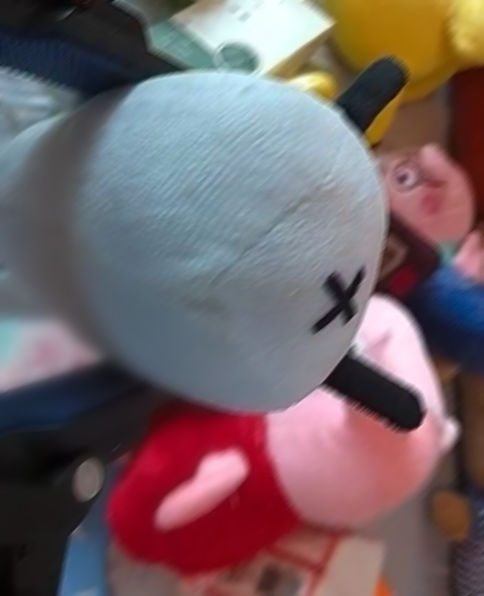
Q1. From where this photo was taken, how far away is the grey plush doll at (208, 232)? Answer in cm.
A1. around 8 centimeters

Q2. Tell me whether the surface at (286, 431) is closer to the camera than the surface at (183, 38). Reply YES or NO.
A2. YES

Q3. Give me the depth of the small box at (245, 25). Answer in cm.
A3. around 34 centimeters

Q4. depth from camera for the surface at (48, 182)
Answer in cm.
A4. around 9 centimeters

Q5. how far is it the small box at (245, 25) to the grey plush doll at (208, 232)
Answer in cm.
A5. around 32 centimeters

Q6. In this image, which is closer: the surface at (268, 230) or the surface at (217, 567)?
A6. the surface at (268, 230)

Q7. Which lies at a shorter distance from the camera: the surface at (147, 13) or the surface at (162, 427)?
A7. the surface at (162, 427)

